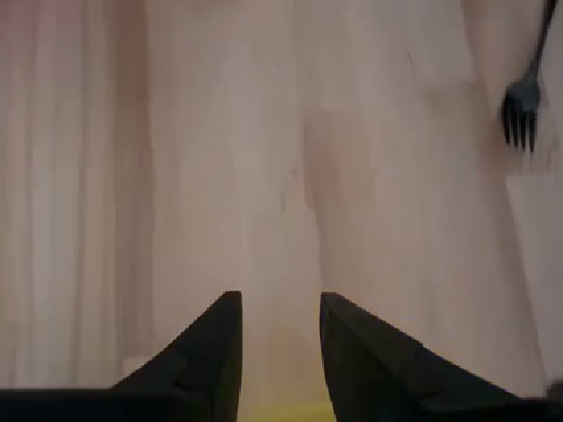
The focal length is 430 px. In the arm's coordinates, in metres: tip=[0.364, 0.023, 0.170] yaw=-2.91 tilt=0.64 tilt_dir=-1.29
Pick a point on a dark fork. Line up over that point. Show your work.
Dark fork: at (521, 101)
Where the gripper would land: (280, 350)
Gap right in the image ≈ 0.181 m
Gap up in the image ≈ 0.175 m
Image right, in the arm's axes = (cos(yaw), sin(yaw)) = (cos(-2.91), sin(-2.91)) = (-0.973, -0.230)
Image up, in the arm's axes = (-sin(yaw), cos(yaw)) = (0.230, -0.973)
Move = gap right × image right + gap up × image up = 0.181 × (-0.973, -0.230) + 0.175 × (0.230, -0.973) = (-0.136, -0.212) m
Target = tip + move = (0.364, 0.023) + (-0.136, -0.212) = (0.228, -0.189) m
Length of the move = √((-0.136)² + (-0.212)²) = 0.252 m
Lined up to begin with (within 0.02 m)? 0.252 ≥ 0.02, so no
